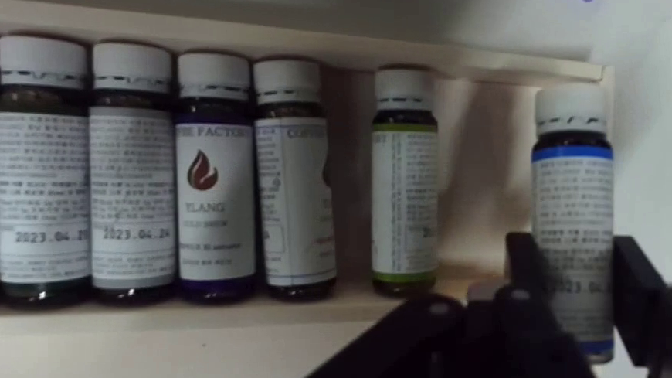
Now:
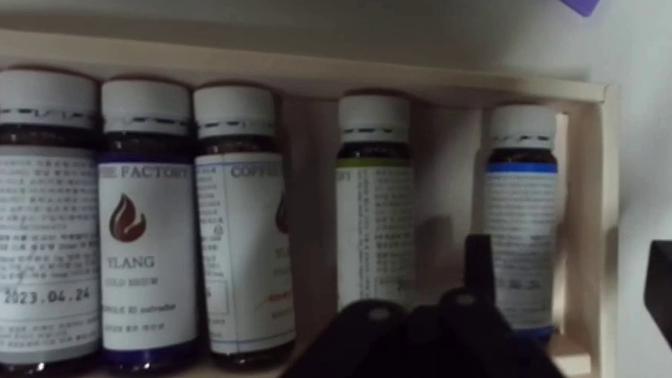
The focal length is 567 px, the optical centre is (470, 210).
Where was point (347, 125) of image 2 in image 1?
[382, 95]
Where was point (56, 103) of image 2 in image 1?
[142, 72]
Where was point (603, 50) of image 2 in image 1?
[603, 33]
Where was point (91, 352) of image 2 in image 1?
[171, 281]
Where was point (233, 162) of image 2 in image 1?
[289, 125]
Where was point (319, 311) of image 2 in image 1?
[355, 253]
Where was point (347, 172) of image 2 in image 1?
[383, 135]
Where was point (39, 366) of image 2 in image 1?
[129, 292]
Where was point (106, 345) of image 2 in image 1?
[183, 276]
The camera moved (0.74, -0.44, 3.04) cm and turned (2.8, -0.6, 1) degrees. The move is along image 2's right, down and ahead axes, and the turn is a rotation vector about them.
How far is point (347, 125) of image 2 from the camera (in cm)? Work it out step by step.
In image 1: (382, 95)
Lens distortion: small
Without the rotation = (382, 95) rotated by (-2.8, 0.6, -1) degrees = (387, 125)
Parallax in x = 387 - 347 = 40 px
Pixels from centre = 387 - 470 = -83 px
Depth = (focal length * move right - pixels from centre * move ahead) / parallax = (567 * 0.74 - (-83) * 3.04) / 40 = (419.58 - (-252.32)) / 40 = 671.9 / 40 = 16.8 cm
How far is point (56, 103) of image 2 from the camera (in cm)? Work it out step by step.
In image 1: (142, 72)
Lens distortion: small
Without the rotation = (142, 72) rotated by (-2.8, 0.6, -1) degrees = (151, 107)
Parallax in x = 151 - 56 = 95 px
Pixels from centre = 151 - 470 = -319 px
Depth = (focal length * move right - pixels from centre * move ahead) / parallax = (567 * 0.74 - (-319) * 3.04) / 95 = (419.58 - (-969.76)) / 95 = 1389.34 / 95 = 14.6 cm
